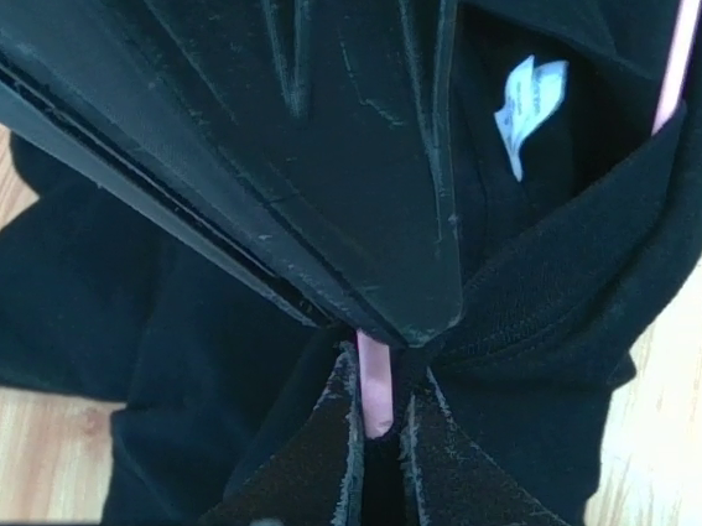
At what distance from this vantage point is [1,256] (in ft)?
0.919

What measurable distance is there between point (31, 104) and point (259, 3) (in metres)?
0.024

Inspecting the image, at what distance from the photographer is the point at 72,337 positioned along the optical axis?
0.909 ft

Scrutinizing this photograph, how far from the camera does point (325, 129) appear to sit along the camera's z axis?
0.079 meters

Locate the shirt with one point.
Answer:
[593, 256]

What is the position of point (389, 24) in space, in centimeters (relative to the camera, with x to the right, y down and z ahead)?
(0.4, -2.5, 8.3)

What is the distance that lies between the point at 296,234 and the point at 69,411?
0.282 m

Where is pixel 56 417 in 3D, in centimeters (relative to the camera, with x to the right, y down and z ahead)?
(-12.0, 6.4, 33.4)

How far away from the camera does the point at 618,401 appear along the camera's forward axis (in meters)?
0.282

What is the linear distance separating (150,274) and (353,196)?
199 mm

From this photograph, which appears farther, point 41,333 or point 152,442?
point 41,333

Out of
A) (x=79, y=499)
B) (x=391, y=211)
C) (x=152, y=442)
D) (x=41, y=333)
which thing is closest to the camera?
(x=391, y=211)

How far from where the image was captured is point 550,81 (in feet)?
0.833

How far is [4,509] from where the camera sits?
33.4 cm

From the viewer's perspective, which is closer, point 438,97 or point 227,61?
point 227,61

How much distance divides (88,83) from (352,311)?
4.0cm

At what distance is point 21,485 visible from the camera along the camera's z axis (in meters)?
0.333

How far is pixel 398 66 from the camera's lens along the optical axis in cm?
8.5
